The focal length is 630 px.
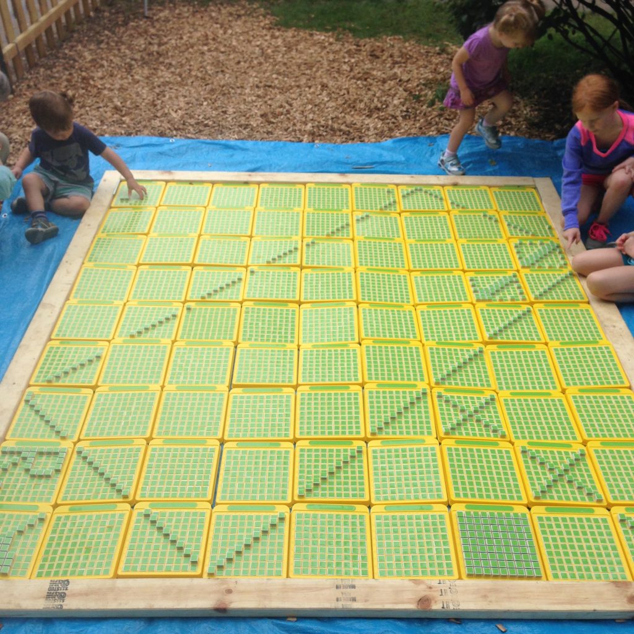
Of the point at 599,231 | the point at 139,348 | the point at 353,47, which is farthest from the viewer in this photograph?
the point at 353,47

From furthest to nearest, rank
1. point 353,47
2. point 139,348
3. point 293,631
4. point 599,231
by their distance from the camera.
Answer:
point 353,47
point 599,231
point 139,348
point 293,631

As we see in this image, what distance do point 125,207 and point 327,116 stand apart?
197cm

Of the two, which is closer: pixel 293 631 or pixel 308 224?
pixel 293 631

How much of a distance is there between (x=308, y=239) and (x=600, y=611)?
2333mm

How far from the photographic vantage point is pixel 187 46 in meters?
5.96

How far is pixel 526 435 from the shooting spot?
2686 mm

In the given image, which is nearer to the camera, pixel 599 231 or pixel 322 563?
pixel 322 563

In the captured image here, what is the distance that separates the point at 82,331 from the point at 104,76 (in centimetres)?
326

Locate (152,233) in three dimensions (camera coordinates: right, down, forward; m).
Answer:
(-0.96, -0.49, 3.68)

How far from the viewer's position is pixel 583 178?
12.3ft

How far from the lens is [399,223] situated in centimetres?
380

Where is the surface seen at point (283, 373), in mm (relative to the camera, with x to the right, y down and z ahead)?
(-154, 263, 2928)

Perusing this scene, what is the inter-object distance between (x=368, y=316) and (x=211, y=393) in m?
0.89

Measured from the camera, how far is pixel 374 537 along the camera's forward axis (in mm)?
2357

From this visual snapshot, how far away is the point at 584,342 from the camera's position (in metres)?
3.09

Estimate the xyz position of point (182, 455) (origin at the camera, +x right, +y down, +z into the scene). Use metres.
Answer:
(-0.56, 0.57, 2.60)

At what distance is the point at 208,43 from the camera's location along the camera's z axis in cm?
602

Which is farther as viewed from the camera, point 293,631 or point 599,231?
point 599,231

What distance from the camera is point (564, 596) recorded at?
86.1 inches

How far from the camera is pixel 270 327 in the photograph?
124 inches

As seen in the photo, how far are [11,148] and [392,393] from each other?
349cm

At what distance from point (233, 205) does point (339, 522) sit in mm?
2192
